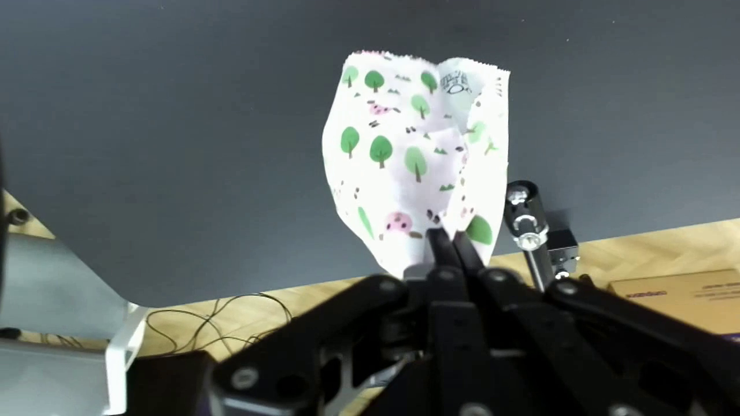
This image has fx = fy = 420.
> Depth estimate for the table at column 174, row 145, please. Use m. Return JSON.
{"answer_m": 0.540}
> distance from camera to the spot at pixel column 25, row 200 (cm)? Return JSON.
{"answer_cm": 59.5}
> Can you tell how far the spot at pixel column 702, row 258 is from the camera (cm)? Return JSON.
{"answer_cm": 198.2}
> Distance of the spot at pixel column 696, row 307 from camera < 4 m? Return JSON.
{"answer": true}
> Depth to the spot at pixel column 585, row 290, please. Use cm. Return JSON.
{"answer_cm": 12.0}
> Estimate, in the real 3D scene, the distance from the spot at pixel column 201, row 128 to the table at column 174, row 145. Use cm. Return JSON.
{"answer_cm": 4.8}
